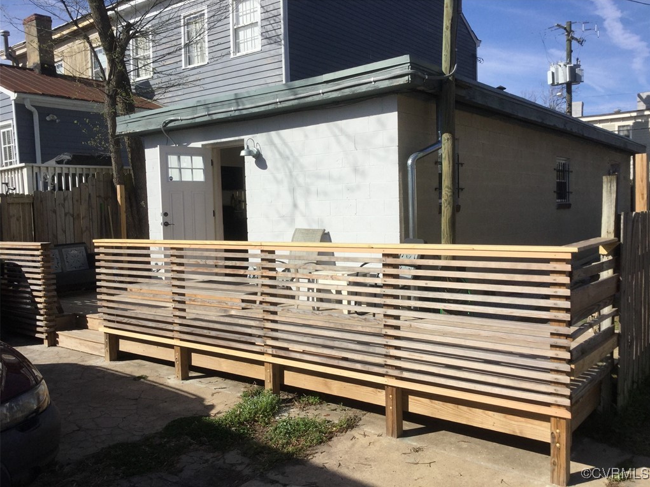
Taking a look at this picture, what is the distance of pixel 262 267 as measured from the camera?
4579 mm

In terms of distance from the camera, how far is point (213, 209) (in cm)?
869

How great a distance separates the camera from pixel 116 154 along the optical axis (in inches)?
397

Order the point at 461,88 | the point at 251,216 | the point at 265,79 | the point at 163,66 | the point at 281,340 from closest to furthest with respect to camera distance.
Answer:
the point at 281,340 → the point at 461,88 → the point at 251,216 → the point at 265,79 → the point at 163,66

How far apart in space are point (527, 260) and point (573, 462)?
4.87 m

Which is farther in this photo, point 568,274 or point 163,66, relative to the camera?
point 163,66

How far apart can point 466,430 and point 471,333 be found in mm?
908

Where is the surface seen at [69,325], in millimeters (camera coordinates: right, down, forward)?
(-3234, 1042, 7122)

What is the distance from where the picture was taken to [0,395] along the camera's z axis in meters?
3.04

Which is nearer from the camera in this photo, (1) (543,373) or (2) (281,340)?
(1) (543,373)

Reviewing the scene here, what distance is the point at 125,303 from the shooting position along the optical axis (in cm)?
594

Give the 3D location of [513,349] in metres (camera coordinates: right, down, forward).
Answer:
(1.10, 0.62, 3.26)

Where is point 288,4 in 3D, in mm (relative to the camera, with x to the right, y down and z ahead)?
(-732, -4777, 11225)

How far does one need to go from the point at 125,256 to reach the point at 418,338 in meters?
3.32

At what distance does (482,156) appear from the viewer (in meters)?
7.91

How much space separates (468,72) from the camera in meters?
16.3

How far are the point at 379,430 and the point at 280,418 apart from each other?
763mm

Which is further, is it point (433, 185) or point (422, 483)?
point (433, 185)

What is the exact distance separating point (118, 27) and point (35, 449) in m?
10.1

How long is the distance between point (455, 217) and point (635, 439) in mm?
3687

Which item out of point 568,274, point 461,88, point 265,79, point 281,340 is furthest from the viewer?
point 265,79

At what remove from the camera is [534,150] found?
9.34 m

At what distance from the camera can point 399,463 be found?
11.5 feet
